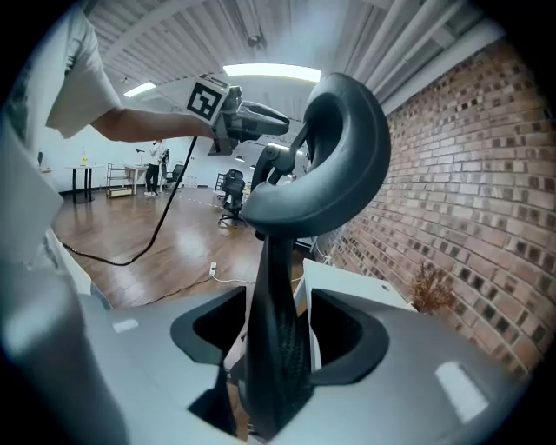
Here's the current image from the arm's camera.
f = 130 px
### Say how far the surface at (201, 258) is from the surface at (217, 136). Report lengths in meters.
About 1.634 m

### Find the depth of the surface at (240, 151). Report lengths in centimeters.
About 455.0 cm

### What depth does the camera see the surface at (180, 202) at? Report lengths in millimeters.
About 3068 mm

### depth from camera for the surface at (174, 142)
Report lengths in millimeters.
About 3507 mm

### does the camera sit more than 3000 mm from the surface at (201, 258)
Nope

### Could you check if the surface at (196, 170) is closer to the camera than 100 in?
Nope

